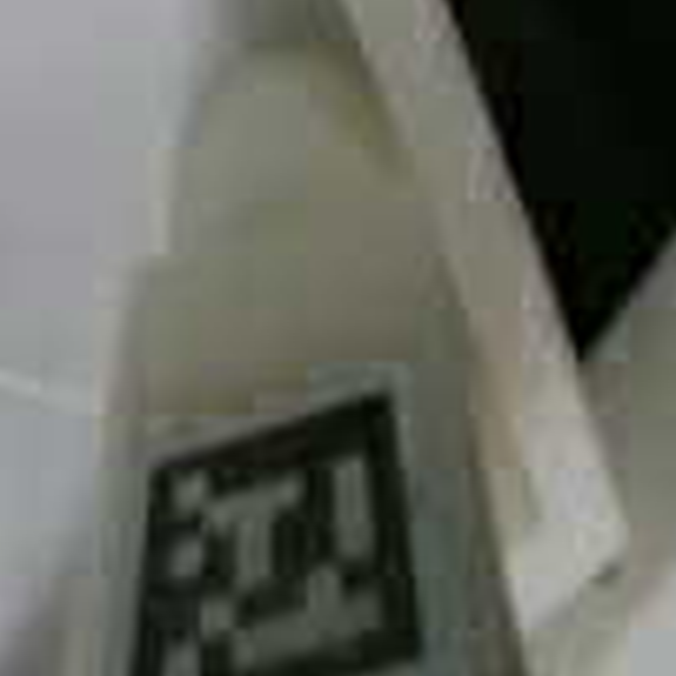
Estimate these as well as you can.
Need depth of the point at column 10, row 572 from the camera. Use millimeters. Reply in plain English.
The camera sees the point at column 10, row 572 at a depth of 147 mm.
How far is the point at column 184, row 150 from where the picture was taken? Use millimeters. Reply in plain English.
Relative to the camera, the point at column 184, row 150 sits at a depth of 133 mm.
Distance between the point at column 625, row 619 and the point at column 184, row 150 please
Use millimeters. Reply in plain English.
Measured point to point, the point at column 625, row 619 and the point at column 184, row 150 are 61 mm apart.
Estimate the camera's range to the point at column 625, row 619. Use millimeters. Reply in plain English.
The point at column 625, row 619 is at a depth of 124 mm.
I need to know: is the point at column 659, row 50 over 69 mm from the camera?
yes
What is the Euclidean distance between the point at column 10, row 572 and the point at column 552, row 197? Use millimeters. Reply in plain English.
From the point at column 10, row 572 to the point at column 552, row 197 it is 80 mm.
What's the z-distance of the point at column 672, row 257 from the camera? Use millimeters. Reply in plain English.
The distance from the camera to the point at column 672, row 257 comes out to 137 mm.
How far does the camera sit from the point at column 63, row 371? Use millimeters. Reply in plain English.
Seen from the camera, the point at column 63, row 371 lies at a depth of 140 mm.
